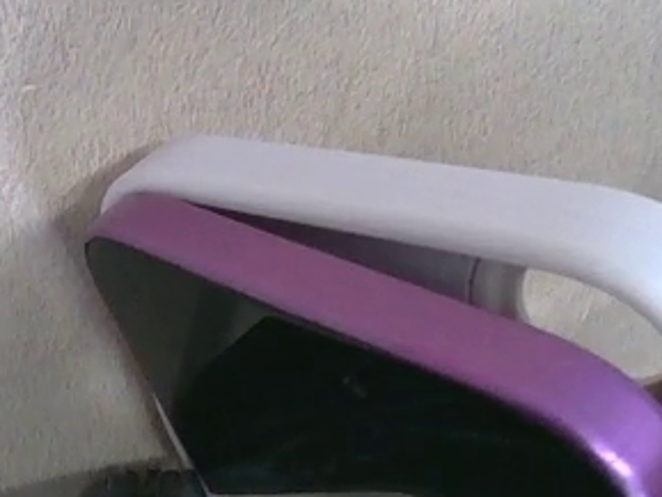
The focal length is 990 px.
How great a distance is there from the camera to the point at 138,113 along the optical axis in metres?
0.123

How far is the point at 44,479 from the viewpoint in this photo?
0.137 meters

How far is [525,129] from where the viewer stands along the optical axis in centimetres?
16.0

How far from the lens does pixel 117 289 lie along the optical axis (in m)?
0.120

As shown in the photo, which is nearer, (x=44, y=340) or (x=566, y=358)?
(x=566, y=358)

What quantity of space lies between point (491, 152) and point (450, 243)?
7.0 cm

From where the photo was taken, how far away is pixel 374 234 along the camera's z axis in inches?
3.79

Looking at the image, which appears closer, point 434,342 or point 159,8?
point 434,342

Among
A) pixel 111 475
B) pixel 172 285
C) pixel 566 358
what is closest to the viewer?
pixel 566 358

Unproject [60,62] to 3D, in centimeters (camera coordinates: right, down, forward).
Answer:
(-3.2, -2.2, 11.5)

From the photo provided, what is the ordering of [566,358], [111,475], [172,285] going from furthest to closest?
[111,475], [172,285], [566,358]

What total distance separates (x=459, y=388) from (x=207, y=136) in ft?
0.182

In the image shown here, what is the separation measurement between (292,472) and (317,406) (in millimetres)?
17

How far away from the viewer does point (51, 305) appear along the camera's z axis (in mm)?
127

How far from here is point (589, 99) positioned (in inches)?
6.49

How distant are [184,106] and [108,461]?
0.054 meters

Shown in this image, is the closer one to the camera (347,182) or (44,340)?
(347,182)

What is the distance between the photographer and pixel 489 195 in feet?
0.298

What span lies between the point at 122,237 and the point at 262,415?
0.026 m

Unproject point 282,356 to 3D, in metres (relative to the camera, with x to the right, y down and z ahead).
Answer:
(-0.005, 0.011, 0.104)

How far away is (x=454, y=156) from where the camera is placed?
0.154 m

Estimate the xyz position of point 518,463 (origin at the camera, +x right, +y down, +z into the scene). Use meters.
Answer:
(0.016, 0.019, 0.089)

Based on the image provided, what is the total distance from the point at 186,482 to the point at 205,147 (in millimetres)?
46
